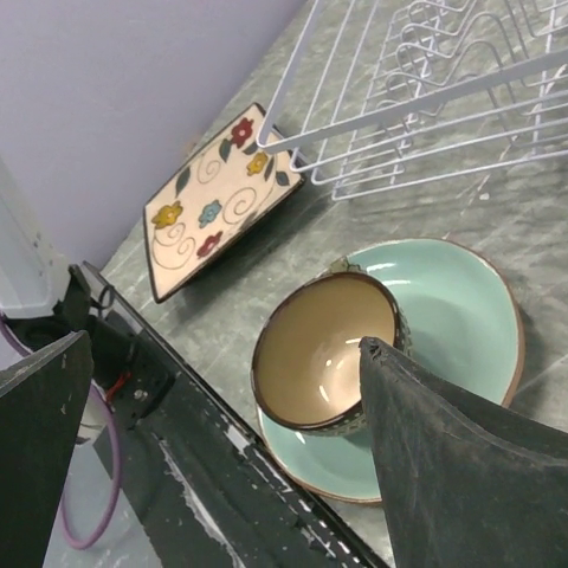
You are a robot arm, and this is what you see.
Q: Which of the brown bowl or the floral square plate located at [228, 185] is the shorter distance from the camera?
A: brown bowl
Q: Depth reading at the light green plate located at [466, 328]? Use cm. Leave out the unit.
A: 34.2
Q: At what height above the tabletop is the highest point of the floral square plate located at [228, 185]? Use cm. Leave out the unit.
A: 3.7
